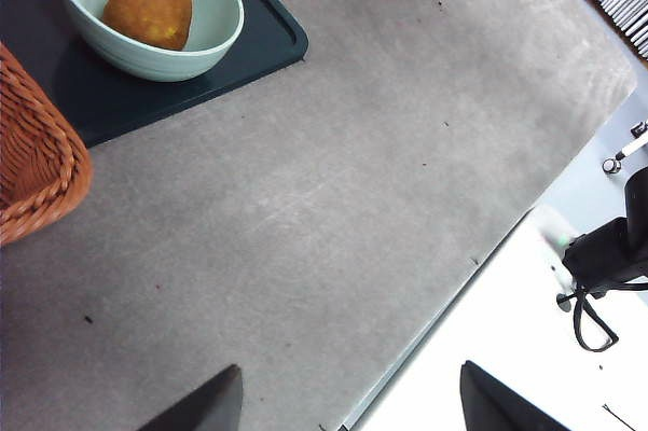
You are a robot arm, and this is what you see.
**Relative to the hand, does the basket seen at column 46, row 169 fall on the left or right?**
left

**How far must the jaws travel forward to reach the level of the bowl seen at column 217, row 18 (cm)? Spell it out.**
thirty-one centimetres

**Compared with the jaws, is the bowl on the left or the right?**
left

